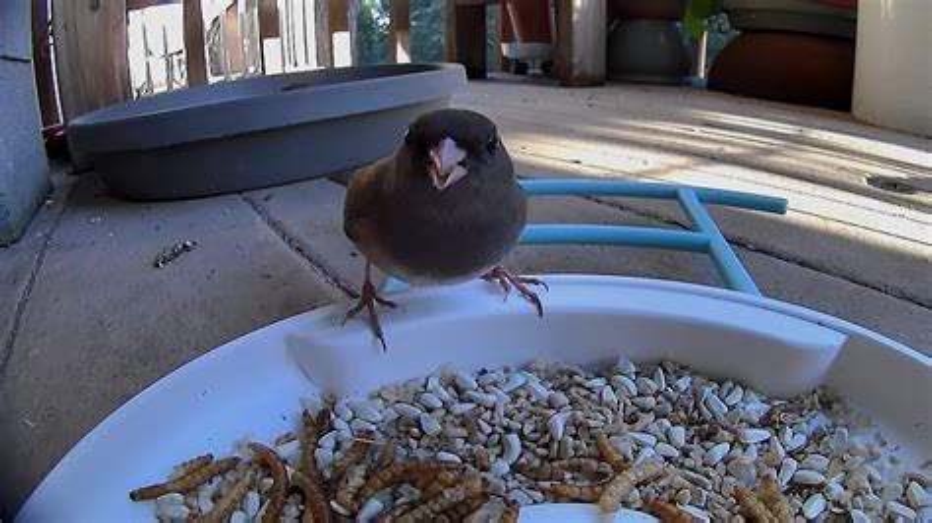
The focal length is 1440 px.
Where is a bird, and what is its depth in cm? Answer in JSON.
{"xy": [439, 211], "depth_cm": 51.8}
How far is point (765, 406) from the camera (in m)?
0.52
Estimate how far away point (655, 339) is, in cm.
53.6
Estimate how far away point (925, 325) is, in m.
0.56
